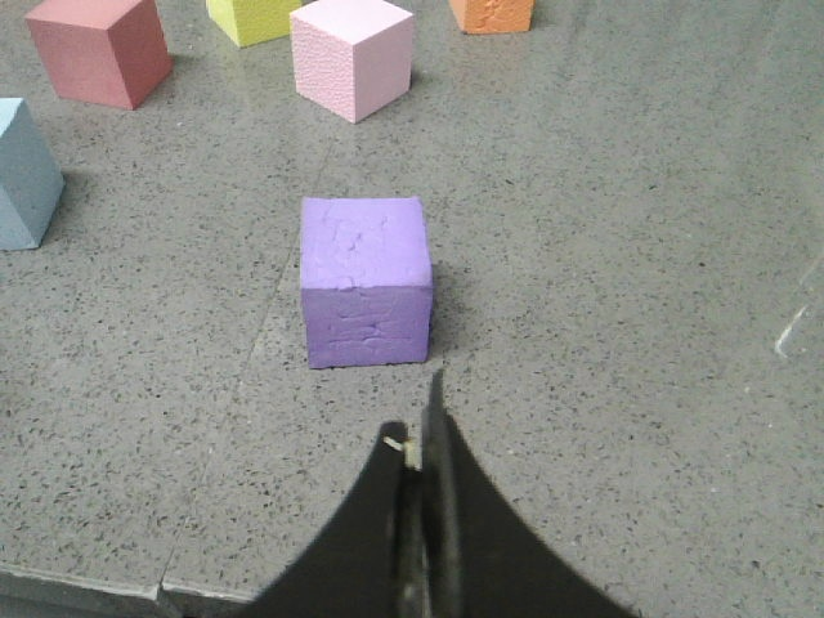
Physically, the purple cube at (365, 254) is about 0.080 metres in length.
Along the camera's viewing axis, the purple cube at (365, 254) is 0.286 metres out.
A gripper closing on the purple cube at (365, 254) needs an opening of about 0.056 metres.
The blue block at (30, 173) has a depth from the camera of 0.358 metres.
